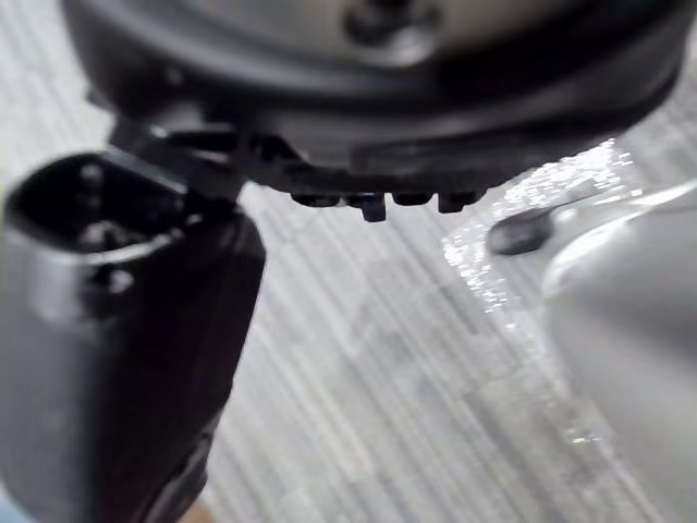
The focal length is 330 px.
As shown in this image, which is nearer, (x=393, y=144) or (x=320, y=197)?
(x=393, y=144)

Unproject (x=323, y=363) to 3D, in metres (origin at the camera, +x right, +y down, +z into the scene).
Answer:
(-0.074, 0.223, 0.767)

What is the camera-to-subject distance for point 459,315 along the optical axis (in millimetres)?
650

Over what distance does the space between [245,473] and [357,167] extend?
1042 millimetres

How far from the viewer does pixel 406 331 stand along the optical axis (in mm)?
691

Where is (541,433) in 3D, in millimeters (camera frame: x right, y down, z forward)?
(357, 318, 635)

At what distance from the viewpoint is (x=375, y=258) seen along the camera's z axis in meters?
0.689

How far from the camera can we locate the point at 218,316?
0.197 feet

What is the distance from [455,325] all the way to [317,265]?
31.8 centimetres

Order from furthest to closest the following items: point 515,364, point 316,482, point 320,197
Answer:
point 316,482 → point 515,364 → point 320,197

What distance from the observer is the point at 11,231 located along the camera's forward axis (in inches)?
1.57

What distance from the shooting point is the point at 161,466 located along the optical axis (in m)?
0.062

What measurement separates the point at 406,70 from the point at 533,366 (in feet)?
2.283

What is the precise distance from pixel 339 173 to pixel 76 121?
3.872 feet

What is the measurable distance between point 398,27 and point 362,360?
2.404 ft

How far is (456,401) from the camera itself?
2.225 ft

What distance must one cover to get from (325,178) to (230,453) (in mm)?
1027

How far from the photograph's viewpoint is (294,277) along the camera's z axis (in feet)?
2.487

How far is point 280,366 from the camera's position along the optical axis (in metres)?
0.804

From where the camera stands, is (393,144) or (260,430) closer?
(393,144)

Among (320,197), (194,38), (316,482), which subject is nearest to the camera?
(194,38)

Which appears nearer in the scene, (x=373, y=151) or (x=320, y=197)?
(x=373, y=151)

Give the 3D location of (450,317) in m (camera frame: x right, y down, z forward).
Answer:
(0.188, 0.100, 0.657)
